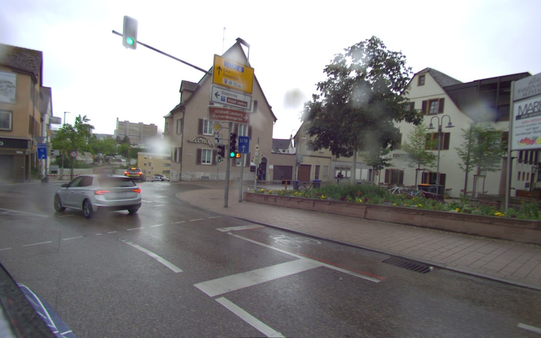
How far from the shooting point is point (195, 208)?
12.4 m

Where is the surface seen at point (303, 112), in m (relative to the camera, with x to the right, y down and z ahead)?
(2.03, -2.99, 15.53)

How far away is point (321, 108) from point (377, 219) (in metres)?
6.38

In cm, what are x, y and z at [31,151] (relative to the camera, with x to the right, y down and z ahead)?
(-2208, -154, 2643)

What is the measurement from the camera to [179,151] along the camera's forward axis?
31336mm

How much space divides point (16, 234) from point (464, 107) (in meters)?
27.0

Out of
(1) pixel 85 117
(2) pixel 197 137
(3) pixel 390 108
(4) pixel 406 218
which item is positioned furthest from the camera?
(1) pixel 85 117

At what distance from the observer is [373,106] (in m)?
13.4

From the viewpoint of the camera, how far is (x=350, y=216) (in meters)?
9.46

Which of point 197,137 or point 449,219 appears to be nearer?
point 449,219

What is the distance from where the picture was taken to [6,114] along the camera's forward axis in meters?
22.7

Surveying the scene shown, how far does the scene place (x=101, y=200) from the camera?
8.77 meters

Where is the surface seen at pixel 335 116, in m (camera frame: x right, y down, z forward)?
(3.27, -2.40, 13.35)

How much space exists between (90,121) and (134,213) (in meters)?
29.0

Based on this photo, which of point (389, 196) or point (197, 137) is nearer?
point (389, 196)

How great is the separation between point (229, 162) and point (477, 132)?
23.1 m

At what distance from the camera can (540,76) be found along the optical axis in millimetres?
6785

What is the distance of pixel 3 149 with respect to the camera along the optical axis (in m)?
22.7

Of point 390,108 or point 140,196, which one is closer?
point 140,196

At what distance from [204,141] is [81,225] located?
917 inches

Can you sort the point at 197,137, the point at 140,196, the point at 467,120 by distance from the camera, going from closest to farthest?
the point at 140,196
the point at 467,120
the point at 197,137

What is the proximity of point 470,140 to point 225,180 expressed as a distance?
76.3ft

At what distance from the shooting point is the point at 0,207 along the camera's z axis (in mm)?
12053
